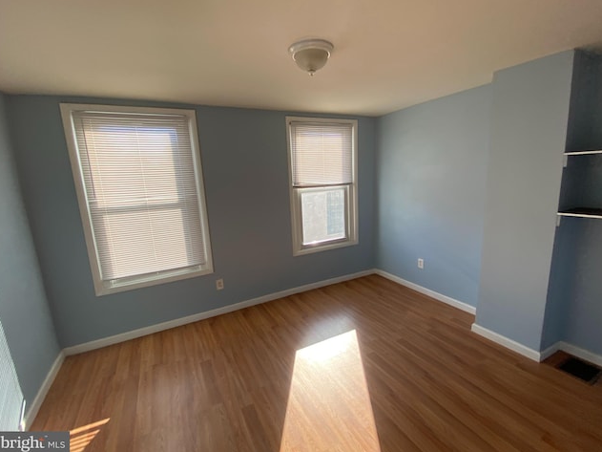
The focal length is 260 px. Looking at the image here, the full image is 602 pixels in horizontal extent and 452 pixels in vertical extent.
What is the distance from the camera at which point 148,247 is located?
261cm

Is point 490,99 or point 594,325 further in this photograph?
point 490,99

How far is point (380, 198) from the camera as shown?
381 centimetres

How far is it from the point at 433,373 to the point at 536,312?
0.93m

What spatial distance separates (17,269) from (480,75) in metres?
3.83

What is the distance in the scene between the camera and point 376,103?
116 inches

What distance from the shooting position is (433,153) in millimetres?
2966

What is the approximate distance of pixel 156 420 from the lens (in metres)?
1.68

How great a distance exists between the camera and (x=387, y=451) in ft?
4.66

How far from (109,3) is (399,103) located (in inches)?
108

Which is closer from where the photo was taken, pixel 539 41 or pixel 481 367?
pixel 539 41

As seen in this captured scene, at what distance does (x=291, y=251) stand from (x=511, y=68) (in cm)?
267

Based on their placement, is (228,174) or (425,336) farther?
(228,174)

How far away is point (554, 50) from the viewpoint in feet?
5.62

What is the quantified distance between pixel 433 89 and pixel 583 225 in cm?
164

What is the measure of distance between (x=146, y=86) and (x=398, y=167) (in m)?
2.87

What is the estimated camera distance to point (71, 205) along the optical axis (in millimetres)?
2262

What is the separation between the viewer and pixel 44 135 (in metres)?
2.13

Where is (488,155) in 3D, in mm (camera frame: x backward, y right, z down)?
(-2224, 1589, -595)

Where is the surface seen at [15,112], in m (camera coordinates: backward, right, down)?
(-2.03, -2.21, -0.88)

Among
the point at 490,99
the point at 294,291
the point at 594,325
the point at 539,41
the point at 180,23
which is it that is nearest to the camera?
the point at 180,23

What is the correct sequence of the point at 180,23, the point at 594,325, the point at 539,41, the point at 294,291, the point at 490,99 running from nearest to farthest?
the point at 180,23 < the point at 539,41 < the point at 594,325 < the point at 490,99 < the point at 294,291

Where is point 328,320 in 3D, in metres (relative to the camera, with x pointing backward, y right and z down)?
(-2.78, 0.29, 1.00)
